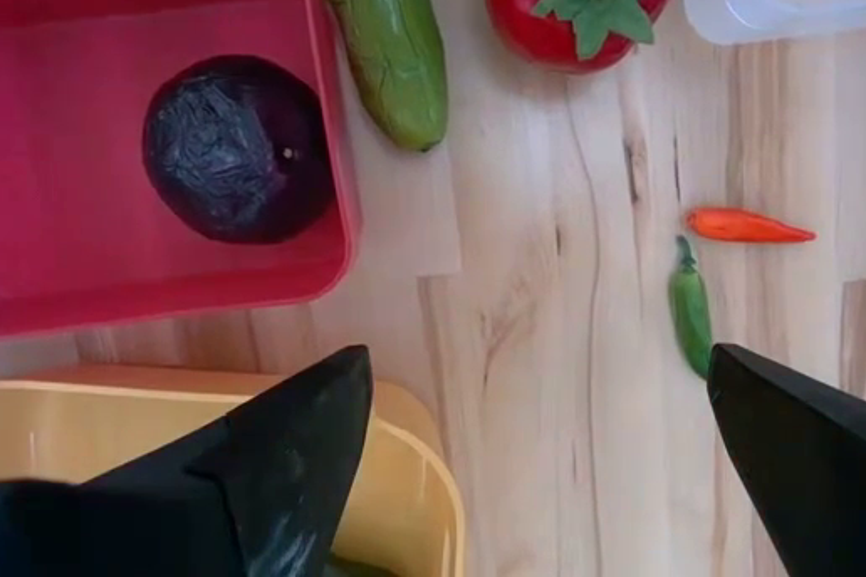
If your gaze crosses the photo side to side and lands on the tomato seen at column 541, row 37 earlier than the cucumber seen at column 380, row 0, which edge is it heading toward, left or right?
=> left
A card covers exactly one half of the image, right or left. Which half must it be if the part of the red basket seen at column 71, row 249 is hidden?
=> left
Seen from the camera, does reaching the tomato seen at column 541, row 37 from its right put the hand between the cucumber and the tomato seen at column 541, row 37?
=> no
